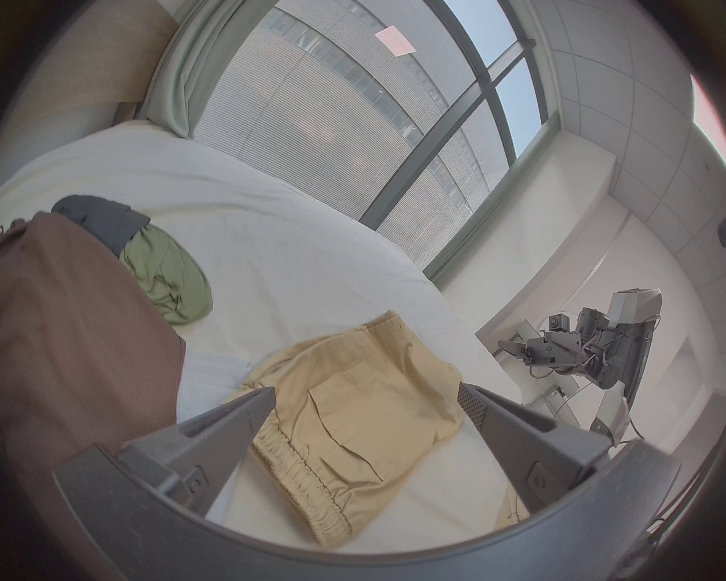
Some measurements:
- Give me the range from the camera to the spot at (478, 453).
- 0.296m
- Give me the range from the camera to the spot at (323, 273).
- 0.456m
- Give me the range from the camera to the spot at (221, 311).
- 0.216m
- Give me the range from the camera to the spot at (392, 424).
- 0.227m
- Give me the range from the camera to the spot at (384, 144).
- 1.158m
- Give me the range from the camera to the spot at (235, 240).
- 0.324m
